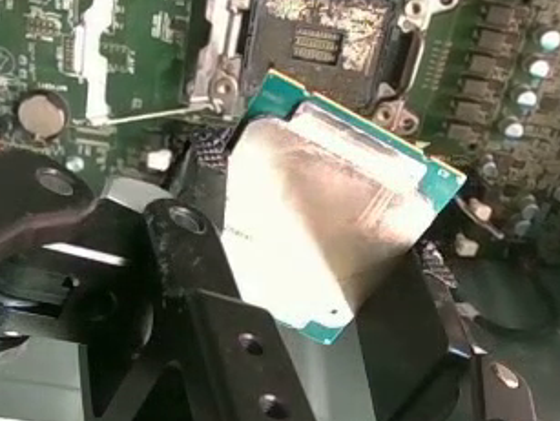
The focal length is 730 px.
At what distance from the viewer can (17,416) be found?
217 millimetres

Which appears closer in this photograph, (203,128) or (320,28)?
(320,28)

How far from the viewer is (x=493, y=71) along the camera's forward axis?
31.3cm

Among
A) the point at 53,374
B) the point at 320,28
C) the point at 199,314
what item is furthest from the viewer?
the point at 320,28

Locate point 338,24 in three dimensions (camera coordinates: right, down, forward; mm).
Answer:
(23, -75, 299)

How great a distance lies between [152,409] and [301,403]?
22mm

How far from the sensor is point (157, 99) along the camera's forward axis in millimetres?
320

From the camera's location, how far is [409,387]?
12.5cm

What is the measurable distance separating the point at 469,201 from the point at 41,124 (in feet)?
0.64

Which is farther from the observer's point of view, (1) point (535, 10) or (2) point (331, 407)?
(1) point (535, 10)

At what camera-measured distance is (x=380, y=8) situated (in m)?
0.30

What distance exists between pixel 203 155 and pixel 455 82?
0.20 m

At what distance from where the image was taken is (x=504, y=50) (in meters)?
0.31

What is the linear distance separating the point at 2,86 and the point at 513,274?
254 mm

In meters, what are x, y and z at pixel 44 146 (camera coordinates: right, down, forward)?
(-0.107, -0.029, 0.330)

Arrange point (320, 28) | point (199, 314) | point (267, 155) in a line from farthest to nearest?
1. point (320, 28)
2. point (267, 155)
3. point (199, 314)

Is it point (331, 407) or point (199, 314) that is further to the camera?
point (331, 407)

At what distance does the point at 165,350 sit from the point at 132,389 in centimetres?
1.1

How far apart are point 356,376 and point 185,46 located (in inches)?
6.03

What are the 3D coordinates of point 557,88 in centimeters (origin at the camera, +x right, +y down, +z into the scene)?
(11.9, -5.2, 31.8)

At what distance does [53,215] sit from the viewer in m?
0.10

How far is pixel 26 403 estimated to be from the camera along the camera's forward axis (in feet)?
0.74

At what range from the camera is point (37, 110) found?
0.32 metres
